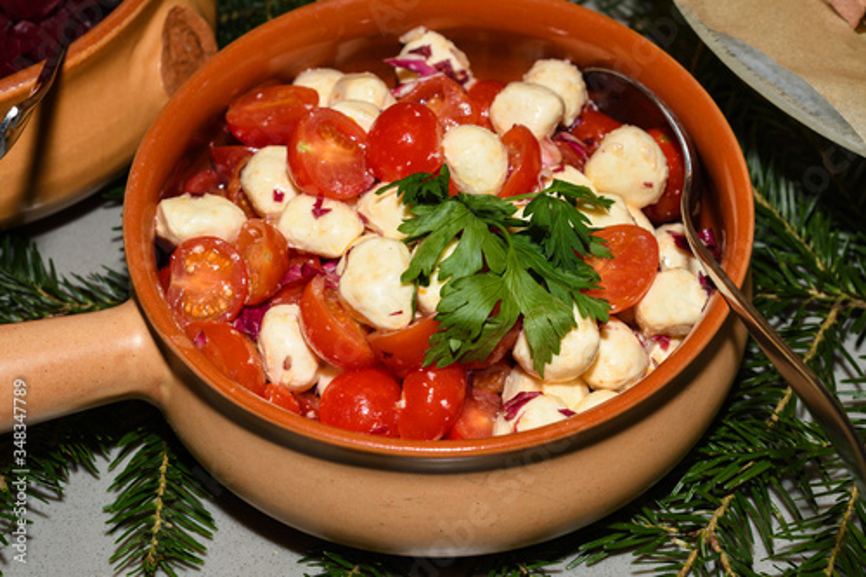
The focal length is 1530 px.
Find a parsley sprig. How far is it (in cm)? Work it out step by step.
Pixel: (501, 265)
Edges: (400, 231), (607, 304)
Apparent span = √((607 − 400)² + (304 − 231)²) = 219 px
Real span ≈ 6.7 cm
Depth = focal length × real span ÷ apparent span = 1530 × 6.7 ÷ 219 = 46.8 cm
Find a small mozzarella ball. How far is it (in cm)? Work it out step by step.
Pixel: (198, 219)
Edges: (156, 219), (245, 217)
Apparent span = √((245 − 156)² + (219 − 217)²) = 89 px
Real span ≈ 2.9 cm
Depth = focal length × real span ÷ apparent span = 1530 × 2.9 ÷ 89 = 49.9 cm
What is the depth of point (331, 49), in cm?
54.0
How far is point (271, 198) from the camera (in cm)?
50.5
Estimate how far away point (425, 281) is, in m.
0.465
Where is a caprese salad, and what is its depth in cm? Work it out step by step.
Pixel: (430, 246)
Edges: (160, 241), (710, 241)
Apparent span = 710 − 160 = 550 px
Real span ≈ 17.5 cm
Depth = focal length × real span ÷ apparent span = 1530 × 17.5 ÷ 550 = 48.7 cm
